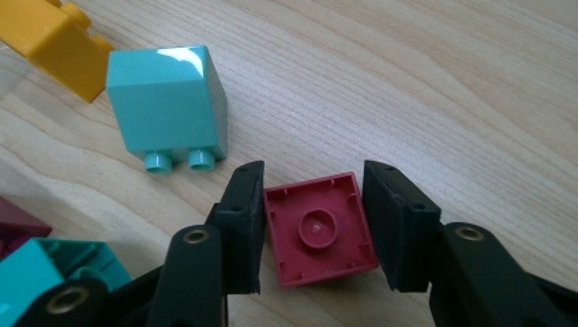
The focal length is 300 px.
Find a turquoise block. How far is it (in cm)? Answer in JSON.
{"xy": [168, 96], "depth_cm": 9.3}
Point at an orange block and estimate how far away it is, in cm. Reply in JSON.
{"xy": [51, 41], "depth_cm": 9.9}
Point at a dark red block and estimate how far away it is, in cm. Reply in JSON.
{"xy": [319, 236], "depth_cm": 8.4}
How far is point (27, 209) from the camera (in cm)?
11.1
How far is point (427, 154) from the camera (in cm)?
11.7
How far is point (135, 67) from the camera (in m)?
0.092
